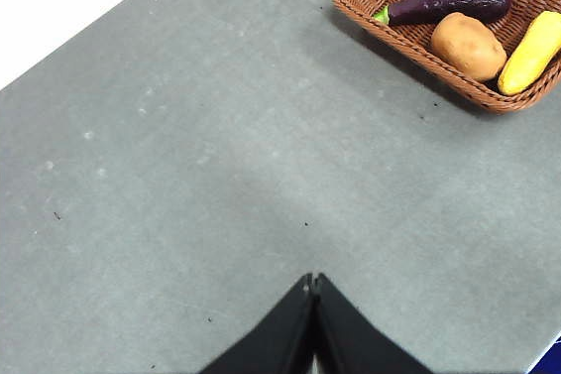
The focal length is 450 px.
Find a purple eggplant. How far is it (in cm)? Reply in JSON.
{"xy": [486, 3], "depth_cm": 55.8}
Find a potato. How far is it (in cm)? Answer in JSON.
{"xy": [461, 42], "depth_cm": 51.0}
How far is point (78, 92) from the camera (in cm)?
67.4
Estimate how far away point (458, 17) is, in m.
0.532
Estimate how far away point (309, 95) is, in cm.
59.0
